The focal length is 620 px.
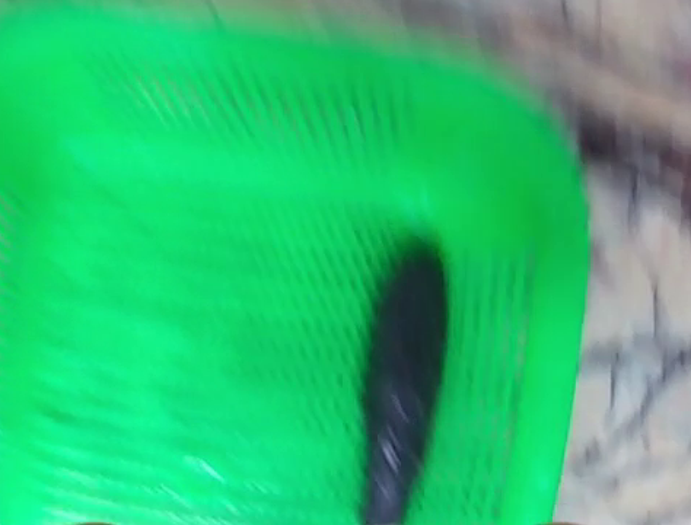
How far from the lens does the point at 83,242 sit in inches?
10.67

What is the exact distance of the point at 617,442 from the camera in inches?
12.52

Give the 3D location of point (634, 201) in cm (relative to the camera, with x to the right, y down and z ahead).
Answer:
(16.0, -3.1, 31.1)

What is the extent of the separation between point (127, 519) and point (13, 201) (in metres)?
0.167

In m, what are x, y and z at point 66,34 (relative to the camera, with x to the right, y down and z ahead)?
(-0.104, -0.082, 0.197)

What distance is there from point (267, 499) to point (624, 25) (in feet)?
1.075

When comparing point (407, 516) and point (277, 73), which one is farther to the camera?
point (407, 516)

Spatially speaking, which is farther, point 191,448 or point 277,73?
point 191,448

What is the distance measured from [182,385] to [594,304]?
217mm

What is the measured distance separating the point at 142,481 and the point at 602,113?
0.311 meters

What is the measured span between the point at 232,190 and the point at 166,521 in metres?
0.172

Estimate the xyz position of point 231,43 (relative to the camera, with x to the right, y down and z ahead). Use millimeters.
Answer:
(-40, -74, 198)

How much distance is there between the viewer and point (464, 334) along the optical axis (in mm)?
269

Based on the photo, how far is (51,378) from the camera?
0.269 metres

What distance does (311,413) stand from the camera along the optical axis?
29.4 cm

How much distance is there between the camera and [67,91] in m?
0.227

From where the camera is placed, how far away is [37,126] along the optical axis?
23.7cm

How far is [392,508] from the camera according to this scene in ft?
0.899

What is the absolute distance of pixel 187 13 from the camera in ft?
0.640

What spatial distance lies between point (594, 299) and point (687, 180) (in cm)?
9.6
